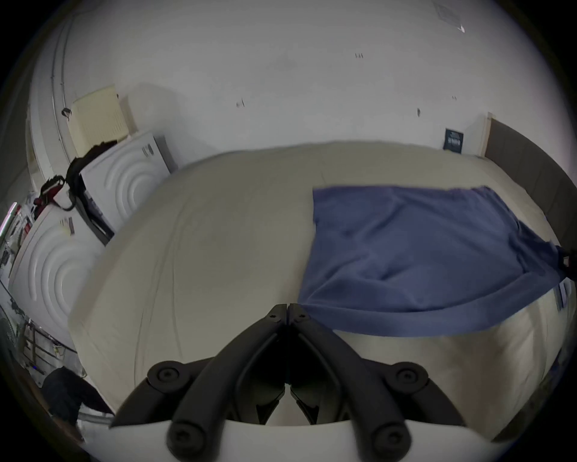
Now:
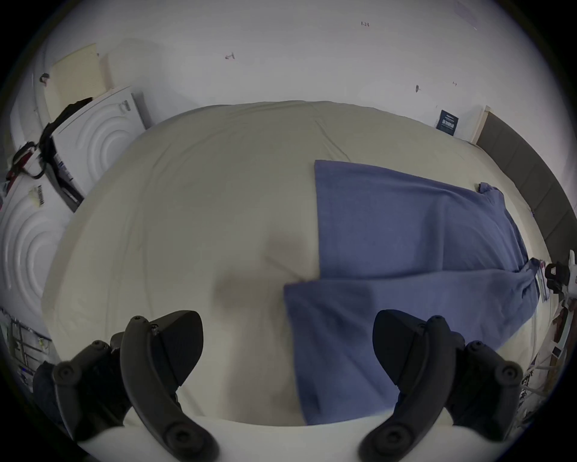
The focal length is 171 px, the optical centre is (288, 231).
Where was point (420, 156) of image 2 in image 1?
[423, 168]
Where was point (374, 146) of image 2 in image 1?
[372, 167]
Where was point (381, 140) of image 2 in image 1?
[380, 158]
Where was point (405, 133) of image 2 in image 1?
[406, 145]
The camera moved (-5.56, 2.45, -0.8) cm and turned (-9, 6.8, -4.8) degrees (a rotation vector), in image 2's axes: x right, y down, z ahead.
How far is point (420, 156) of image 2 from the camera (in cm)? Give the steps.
In image 1: (423, 168)
Lens distortion: too large to triangulate
Depth ≈ 48.3 cm
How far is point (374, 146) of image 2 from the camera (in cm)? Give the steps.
In image 1: (372, 167)
Lens distortion: too large to triangulate
Depth ≈ 48.3 cm
